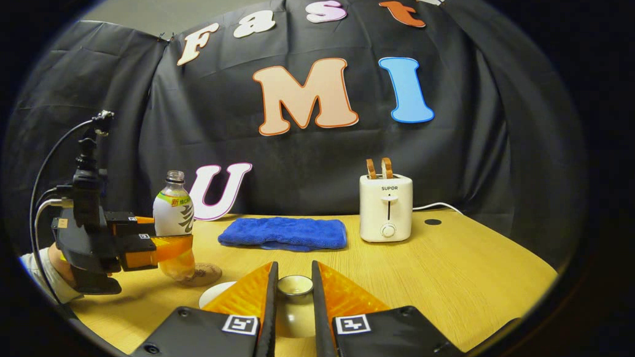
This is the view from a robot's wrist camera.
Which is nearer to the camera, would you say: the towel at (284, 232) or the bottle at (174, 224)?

bottle

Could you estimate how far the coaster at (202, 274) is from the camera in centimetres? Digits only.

29.4

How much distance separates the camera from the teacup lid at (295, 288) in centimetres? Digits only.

11.1

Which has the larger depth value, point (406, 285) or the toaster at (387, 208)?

toaster at (387, 208)

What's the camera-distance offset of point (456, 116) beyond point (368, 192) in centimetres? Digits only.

11.8

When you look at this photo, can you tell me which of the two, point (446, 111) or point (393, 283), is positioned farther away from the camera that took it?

point (446, 111)

